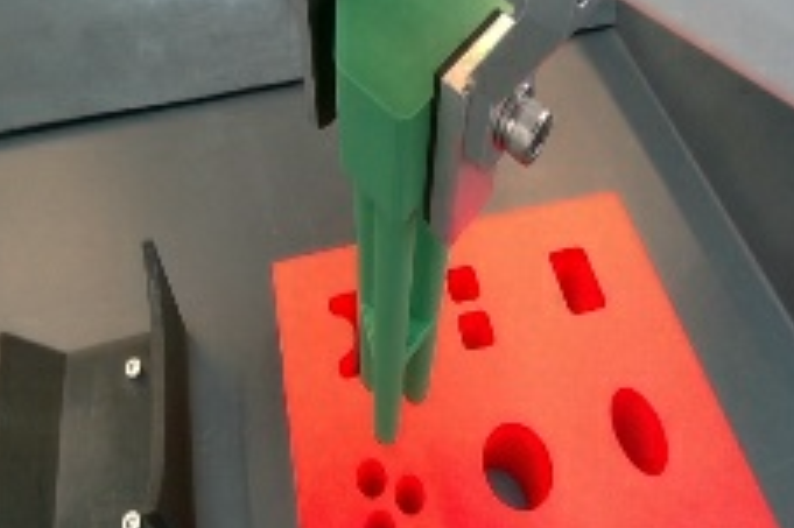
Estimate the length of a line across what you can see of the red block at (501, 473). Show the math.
Physical span ≈ 22.6 cm
Edge pixels: (300, 495), (734, 449)
Span in pixels = √((734 − 300)² + (495 − 449)²) = 436 px
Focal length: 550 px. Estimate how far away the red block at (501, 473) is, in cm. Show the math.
Depth = focal length × physical span / span in pixels = 550 × 22.6 / 436 = 28.5 cm
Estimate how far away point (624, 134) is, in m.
0.459
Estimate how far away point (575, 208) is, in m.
0.355
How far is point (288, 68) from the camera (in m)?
0.476
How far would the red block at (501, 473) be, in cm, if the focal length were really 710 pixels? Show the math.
Depth = focal length × physical span / span in pixels = 710 × 22.6 / 436 = 36.8 cm
